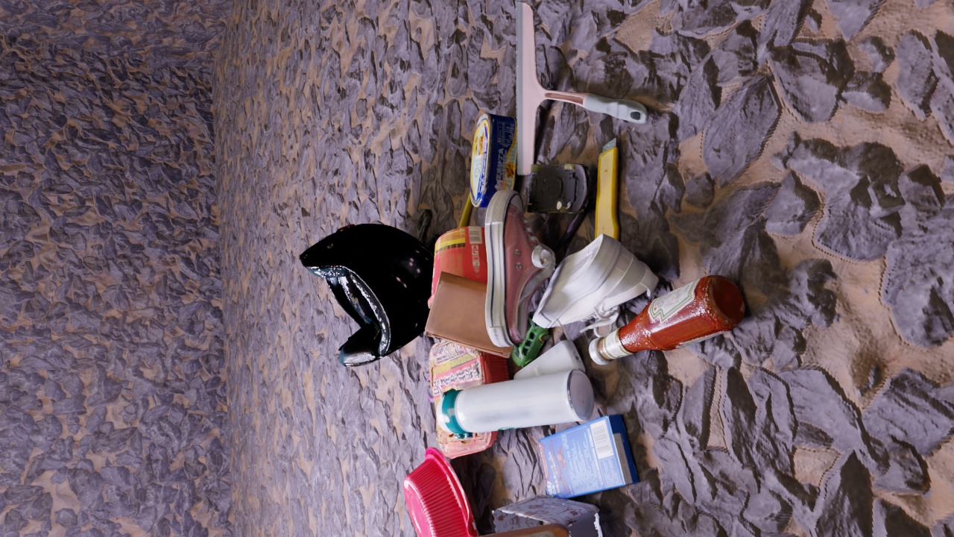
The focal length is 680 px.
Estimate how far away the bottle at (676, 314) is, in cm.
76.8
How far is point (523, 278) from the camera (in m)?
0.865
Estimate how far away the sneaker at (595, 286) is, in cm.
85.8
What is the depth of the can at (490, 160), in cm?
106.8
